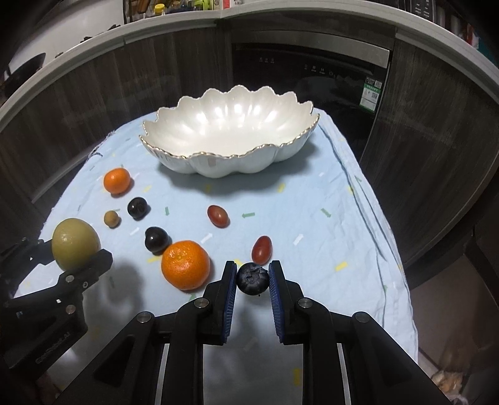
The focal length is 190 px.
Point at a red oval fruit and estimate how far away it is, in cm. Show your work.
Position in the image: (262, 249)
Endpoints: (253, 246), (271, 253)
Apparent size = √((271 - 253)² + (253 - 246)²) = 19 px
Actual size ≈ 1.8 cm
Distance = focal length · actual size / apparent size = 190 · 1.8 / 19 = 18.0 cm
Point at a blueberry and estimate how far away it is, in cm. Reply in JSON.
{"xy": [252, 277], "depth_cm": 11.4}
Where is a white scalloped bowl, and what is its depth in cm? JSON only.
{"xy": [219, 134], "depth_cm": 33.4}
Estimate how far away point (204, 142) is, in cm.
31.7
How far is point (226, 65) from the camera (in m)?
0.611
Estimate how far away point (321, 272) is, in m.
0.170
